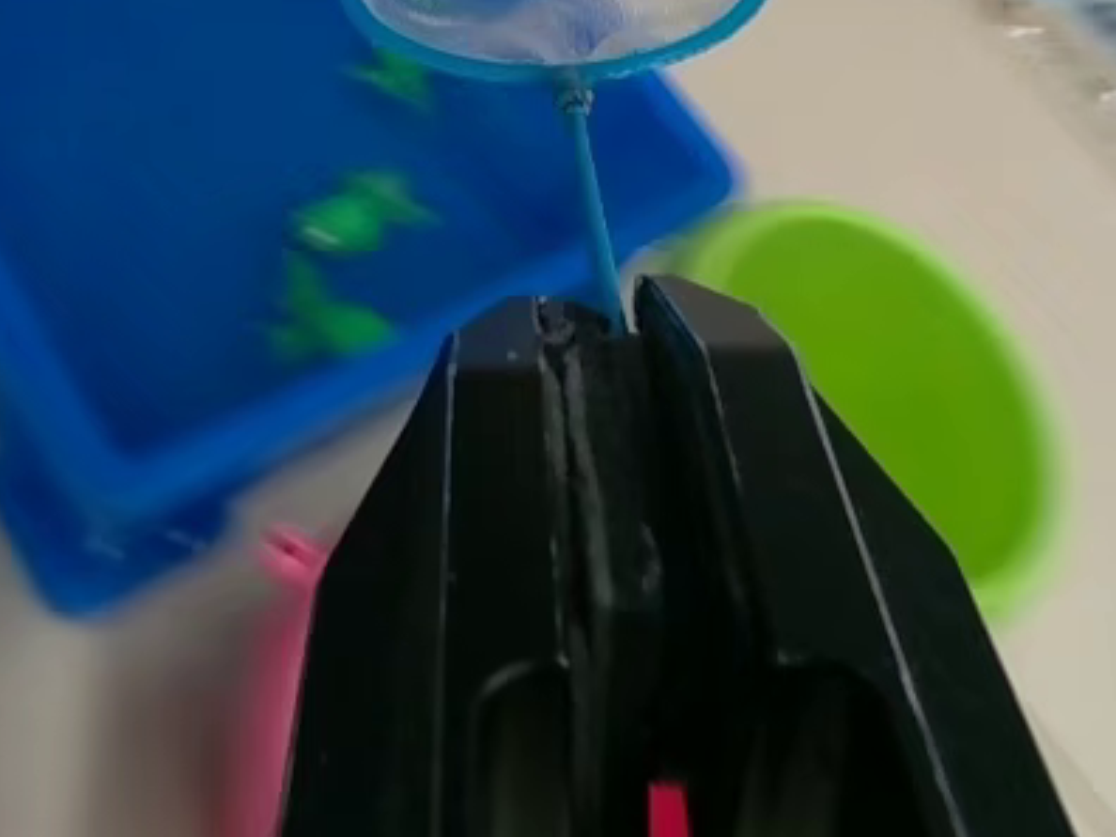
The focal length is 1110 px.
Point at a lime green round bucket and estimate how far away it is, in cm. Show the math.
Pixel: (818, 274)
Endpoints: (758, 206), (1053, 536)
Size in the image = √((1053 − 758)² + (536 − 206)²) = 443 px
Real size ≈ 11.5 cm
Depth = focal length × real size ÷ size in the image = 1110 × 11.5 ÷ 443 = 28.8 cm
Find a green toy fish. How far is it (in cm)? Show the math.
Pixel: (348, 224)
Endpoints: (345, 186), (377, 249)
Size in the image = √((377 − 345)² + (249 − 186)²) = 71 px
Real size ≈ 2.0 cm
Depth = focal length × real size ÷ size in the image = 1110 × 2.0 ÷ 71 = 31.3 cm
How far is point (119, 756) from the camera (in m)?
0.236
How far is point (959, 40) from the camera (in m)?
0.555
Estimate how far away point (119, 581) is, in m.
0.245
